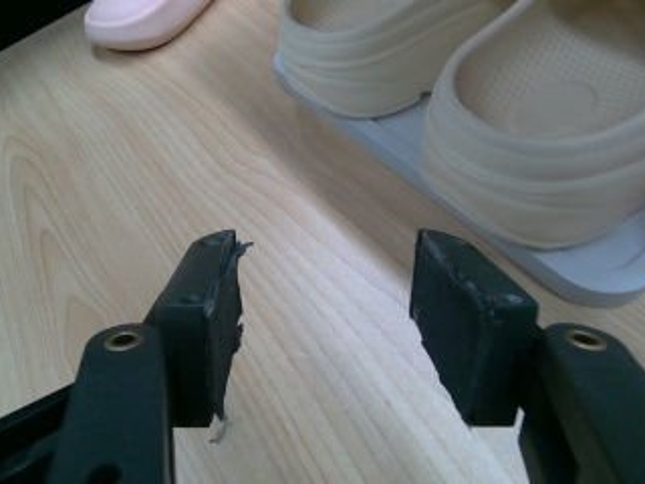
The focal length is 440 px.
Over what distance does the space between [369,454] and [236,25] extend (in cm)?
31.6

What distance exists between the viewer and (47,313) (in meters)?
0.22

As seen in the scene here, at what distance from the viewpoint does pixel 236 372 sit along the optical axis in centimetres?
18.6

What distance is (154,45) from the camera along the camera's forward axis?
341 millimetres

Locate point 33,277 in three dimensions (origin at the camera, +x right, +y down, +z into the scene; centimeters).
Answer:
(-16.3, 2.0, 23.4)

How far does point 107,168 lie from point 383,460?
0.23m

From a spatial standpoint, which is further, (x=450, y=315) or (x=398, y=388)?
(x=398, y=388)

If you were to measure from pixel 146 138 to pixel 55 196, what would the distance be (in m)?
0.07

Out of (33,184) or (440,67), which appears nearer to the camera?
(440,67)

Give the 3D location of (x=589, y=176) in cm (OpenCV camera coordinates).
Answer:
(8.6, -2.1, 14.8)

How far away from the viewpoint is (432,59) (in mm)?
224

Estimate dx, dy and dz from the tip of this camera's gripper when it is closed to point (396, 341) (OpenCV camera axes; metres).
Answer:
(0.029, 0.035, 0.070)

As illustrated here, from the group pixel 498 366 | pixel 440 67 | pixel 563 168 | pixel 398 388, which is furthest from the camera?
pixel 440 67

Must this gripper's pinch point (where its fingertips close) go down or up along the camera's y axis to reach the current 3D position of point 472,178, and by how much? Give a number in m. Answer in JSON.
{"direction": "up", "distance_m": 0.029}

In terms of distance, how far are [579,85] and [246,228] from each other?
0.528ft

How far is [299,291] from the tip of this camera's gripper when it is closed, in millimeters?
92

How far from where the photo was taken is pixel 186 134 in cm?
27.7

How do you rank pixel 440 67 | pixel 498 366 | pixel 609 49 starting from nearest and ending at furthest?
pixel 498 366 → pixel 609 49 → pixel 440 67

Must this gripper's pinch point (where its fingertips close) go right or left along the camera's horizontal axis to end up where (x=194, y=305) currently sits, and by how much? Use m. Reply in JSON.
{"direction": "left", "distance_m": 0.022}

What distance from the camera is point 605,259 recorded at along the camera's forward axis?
6.91 inches

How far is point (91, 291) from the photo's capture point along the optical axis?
8.75 inches

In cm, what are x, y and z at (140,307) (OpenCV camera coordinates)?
(-9.1, 3.3, 21.1)

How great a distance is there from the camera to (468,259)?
0.297ft

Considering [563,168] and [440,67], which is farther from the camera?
[440,67]

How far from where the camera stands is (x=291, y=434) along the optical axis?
169mm

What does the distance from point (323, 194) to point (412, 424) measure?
0.12 m

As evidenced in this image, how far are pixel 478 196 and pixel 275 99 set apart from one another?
16.3 centimetres
